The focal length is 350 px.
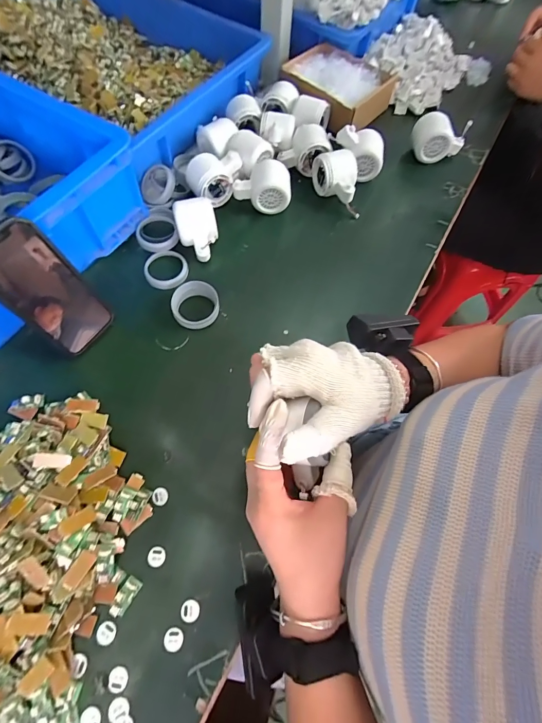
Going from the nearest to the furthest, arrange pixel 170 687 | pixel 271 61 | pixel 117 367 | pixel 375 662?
pixel 375 662
pixel 170 687
pixel 117 367
pixel 271 61

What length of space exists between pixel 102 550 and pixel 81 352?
8.80 inches

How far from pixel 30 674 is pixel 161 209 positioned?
1.788ft

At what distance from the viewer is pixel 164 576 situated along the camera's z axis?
13.15 inches

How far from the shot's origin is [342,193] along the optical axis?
1.716 feet

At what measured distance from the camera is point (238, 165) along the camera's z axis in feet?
1.726

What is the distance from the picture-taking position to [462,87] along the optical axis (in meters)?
0.759

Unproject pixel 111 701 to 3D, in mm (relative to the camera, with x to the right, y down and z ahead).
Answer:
(-136, 291, 297)

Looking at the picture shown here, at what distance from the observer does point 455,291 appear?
1.073 m

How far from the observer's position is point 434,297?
1.101m

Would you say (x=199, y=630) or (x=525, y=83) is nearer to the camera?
(x=199, y=630)

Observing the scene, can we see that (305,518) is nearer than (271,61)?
Yes

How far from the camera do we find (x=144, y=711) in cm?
29.4

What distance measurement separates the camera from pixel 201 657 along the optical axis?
12.17 inches

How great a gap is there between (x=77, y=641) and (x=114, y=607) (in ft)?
0.129

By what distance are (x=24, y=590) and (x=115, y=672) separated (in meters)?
0.108

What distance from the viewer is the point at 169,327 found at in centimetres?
44.8

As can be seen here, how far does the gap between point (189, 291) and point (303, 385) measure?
0.250 metres

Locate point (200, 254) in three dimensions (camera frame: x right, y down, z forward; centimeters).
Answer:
(-9.6, -14.6, 47.4)

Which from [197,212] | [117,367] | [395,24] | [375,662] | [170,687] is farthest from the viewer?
[395,24]

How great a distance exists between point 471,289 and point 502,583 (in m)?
1.051

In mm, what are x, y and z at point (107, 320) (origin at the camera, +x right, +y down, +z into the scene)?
(-206, -52, 436)

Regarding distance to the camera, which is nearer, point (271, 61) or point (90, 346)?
point (90, 346)
